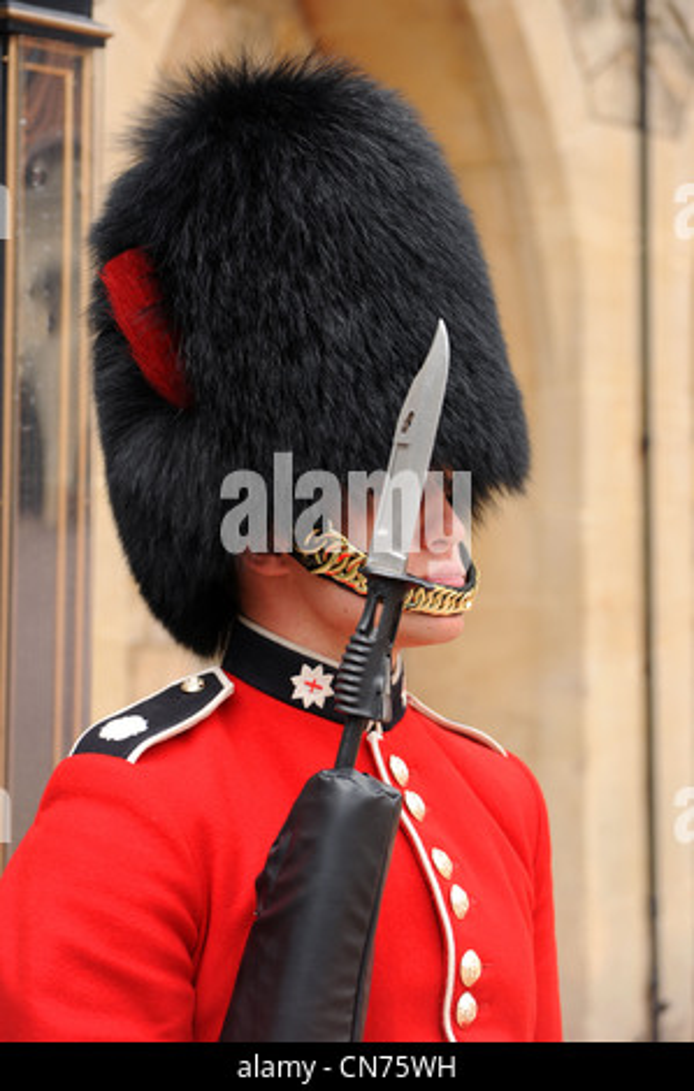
Operator: Next: overall length of the bayonet at column 391, row 553. Answer in metres. Digits only.
Robot: 0.29
Operator: Estimate the bearskin hat at column 282, row 314's real width, not how big it looks in the image. Answer in metres. Digits only.
Robot: 0.31
Operator: Where along the depth axis is the bayonet blade at column 409, row 463, counting from the camera in metres? Digits only.
Robot: 1.42
Operator: Estimate the gold chin strap chain at column 353, row 576's real width, not how big it looks in the image. Answer in metres. Digits only.
Robot: 0.03
Operator: How long is the bayonet blade at column 409, row 463 in reality in metres? Digits only.
Robot: 0.17
